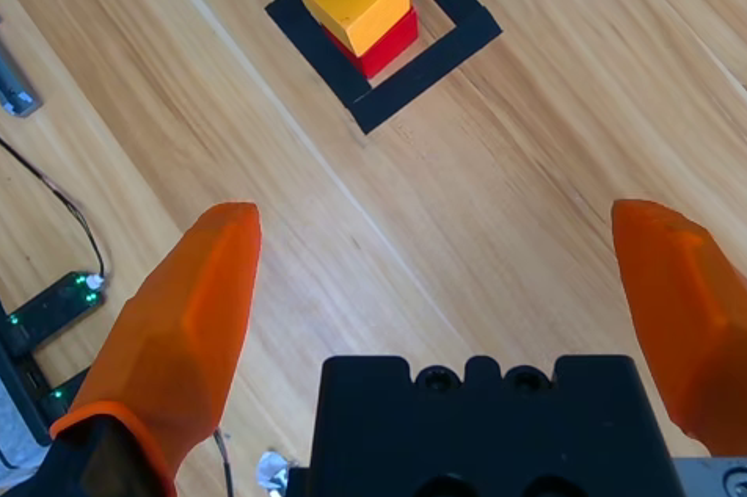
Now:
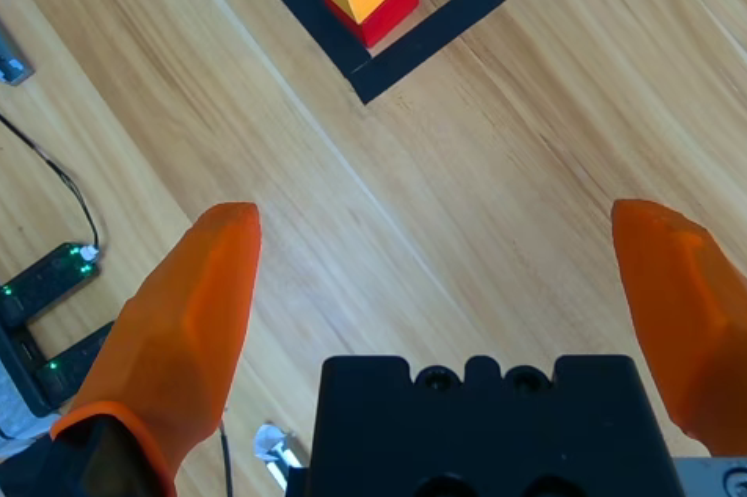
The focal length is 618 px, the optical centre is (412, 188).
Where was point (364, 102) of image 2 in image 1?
[365, 132]
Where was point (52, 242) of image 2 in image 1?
[58, 271]
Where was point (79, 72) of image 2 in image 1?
[86, 104]
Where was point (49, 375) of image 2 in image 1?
[53, 404]
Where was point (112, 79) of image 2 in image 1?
[118, 110]
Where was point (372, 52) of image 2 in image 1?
[372, 83]
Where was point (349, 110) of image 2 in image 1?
[349, 139]
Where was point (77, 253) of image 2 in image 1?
[83, 281]
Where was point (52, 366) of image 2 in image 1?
[57, 394]
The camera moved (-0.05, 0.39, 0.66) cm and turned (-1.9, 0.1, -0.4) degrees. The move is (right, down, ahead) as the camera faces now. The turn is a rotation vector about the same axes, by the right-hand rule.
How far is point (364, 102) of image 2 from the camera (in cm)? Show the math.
In image 1: (365, 132)
Lens distortion: small
With the camera's turn undone = (365, 132) rotated by (1.9, -0.1, 0.4) degrees = (364, 111)
Disparity in y = 111 − 102 = 9 px, too small to triangulate
Estimated depth ≈ 35.3 cm
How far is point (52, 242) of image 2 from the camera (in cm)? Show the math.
In image 1: (58, 271)
Lens distortion: small
With the camera's turn undone = (58, 271) rotated by (1.9, -0.1, 0.4) degrees = (57, 248)
Disparity in y = 248 − 242 = 6 px, too small to triangulate
Estimated depth ≈ 35.2 cm
